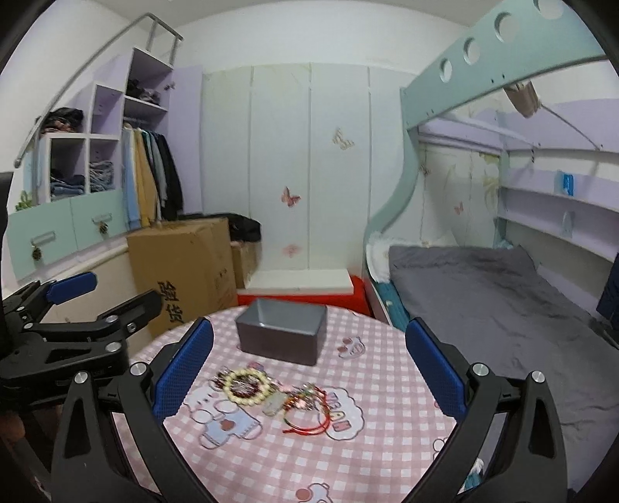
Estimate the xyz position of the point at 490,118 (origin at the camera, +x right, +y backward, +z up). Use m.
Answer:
(1.396, -1.222, 1.027)

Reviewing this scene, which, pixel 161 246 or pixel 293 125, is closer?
pixel 161 246

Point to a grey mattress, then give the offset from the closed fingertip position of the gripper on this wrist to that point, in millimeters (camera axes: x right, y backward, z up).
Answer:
[484,290], offset (831, -776, -146)

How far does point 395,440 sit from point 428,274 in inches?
41.50

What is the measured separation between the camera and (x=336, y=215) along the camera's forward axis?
60.24 inches

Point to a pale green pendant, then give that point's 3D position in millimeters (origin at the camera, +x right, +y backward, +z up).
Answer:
[273, 405], at (-48, -276, -208)

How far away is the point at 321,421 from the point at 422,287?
927 mm

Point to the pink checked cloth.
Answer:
[387,457]

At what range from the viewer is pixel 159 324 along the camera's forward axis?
1008 millimetres

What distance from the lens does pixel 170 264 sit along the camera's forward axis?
0.901 meters

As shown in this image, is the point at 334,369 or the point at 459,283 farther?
the point at 459,283

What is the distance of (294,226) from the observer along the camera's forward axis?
1.563 meters

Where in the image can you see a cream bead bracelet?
(246, 387)

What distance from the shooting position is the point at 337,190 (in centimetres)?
148.1

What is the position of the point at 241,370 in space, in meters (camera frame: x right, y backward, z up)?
(-0.104, -0.329, -0.182)

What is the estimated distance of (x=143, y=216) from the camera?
1038mm

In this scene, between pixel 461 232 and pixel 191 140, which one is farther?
pixel 461 232

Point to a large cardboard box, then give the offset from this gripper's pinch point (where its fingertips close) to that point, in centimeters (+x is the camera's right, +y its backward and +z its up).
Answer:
[186, 267], offset (-50.7, -77.3, -2.7)

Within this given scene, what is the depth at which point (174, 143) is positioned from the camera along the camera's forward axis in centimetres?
131.6

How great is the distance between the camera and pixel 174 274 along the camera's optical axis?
3.003 ft

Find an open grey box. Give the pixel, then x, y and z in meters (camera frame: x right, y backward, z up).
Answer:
(281, 332), at (-0.041, -0.354, -0.123)

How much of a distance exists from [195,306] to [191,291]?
0.073 meters

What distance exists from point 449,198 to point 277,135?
123.9cm
